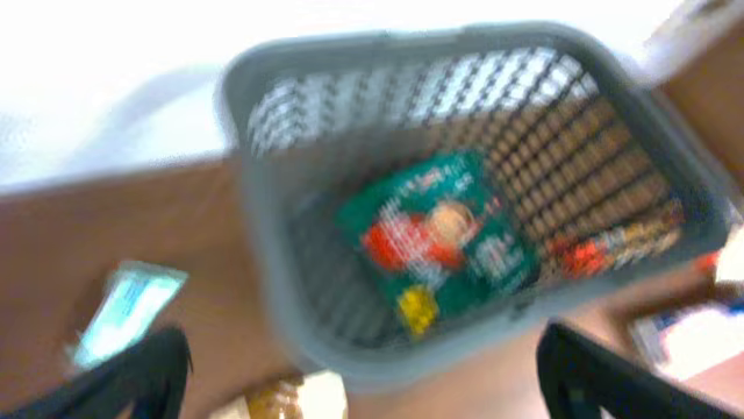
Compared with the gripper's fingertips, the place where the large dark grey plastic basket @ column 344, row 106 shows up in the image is higher.
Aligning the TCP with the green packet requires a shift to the right.
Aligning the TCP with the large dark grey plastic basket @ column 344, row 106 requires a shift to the left.
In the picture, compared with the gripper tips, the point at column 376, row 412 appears lower.
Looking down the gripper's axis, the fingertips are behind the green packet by 400 mm.
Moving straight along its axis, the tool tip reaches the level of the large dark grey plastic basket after 352 mm.
